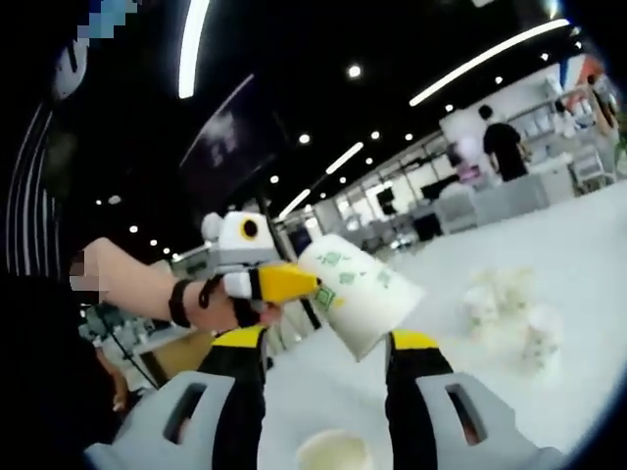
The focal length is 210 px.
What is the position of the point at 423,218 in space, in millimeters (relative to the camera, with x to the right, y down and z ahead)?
(2230, -449, 4286)

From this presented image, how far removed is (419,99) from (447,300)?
355.5cm

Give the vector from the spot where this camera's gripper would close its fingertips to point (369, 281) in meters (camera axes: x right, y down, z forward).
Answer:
(0.020, -0.026, 0.010)

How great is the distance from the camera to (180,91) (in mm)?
1048

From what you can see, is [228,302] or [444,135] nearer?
[228,302]

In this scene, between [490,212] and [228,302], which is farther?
[490,212]

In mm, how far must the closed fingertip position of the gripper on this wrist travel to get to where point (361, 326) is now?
14

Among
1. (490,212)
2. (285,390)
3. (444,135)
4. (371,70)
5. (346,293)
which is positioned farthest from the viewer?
(444,135)

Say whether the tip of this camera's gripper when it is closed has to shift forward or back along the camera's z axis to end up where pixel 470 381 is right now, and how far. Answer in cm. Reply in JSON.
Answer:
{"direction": "back", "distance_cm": 7.6}

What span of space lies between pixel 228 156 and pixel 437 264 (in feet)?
2.875

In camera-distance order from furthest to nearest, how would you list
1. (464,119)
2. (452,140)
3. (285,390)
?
(452,140), (464,119), (285,390)

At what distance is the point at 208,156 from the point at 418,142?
5927 millimetres

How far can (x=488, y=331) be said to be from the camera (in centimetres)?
24.7

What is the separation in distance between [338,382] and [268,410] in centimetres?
15.5

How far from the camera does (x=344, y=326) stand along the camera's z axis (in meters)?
0.137

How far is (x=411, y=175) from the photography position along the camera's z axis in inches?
222.68

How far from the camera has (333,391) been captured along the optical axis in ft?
1.032

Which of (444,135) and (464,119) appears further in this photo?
(444,135)

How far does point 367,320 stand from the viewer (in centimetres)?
12.8

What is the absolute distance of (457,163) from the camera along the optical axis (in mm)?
2358

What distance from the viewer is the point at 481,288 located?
11.18 inches

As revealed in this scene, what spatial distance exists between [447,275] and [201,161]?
1.050 meters

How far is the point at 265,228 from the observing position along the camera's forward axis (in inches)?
10.42

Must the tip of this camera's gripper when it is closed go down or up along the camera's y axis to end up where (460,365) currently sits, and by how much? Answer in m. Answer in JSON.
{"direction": "down", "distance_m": 0.146}

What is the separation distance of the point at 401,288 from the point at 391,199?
16.070 feet

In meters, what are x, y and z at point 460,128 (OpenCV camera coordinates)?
(3.186, -2.569, 3.576)

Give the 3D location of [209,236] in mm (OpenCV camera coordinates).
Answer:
(-148, -3, 239)
